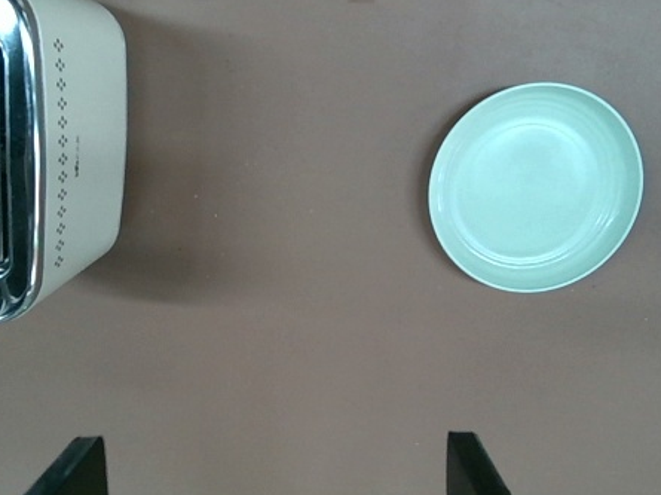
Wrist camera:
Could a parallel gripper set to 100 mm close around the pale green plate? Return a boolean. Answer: false
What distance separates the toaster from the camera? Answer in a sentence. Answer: Relative to the camera, the toaster sits at a depth of 366 mm.
